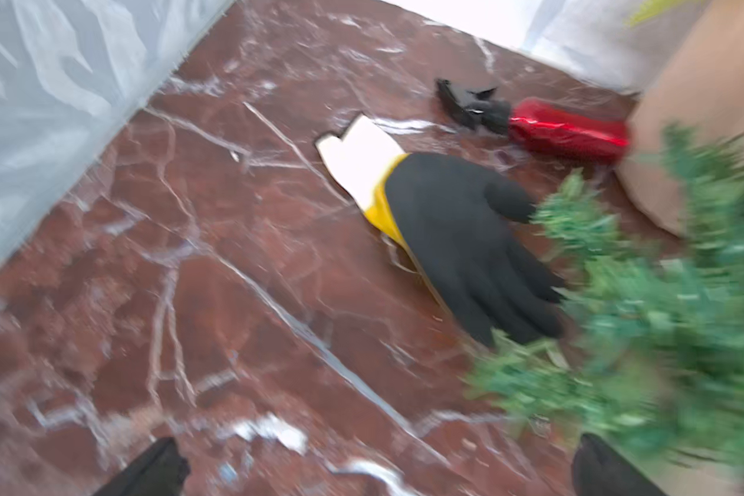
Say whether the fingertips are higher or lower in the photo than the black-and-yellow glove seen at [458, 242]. Lower.
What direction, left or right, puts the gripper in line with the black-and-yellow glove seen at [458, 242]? Right.
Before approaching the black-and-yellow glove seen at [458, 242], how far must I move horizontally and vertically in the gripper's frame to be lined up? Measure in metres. Right 0.067 m; down 0.058 m.
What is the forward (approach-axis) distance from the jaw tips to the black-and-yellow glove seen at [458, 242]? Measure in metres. 0.211 m.
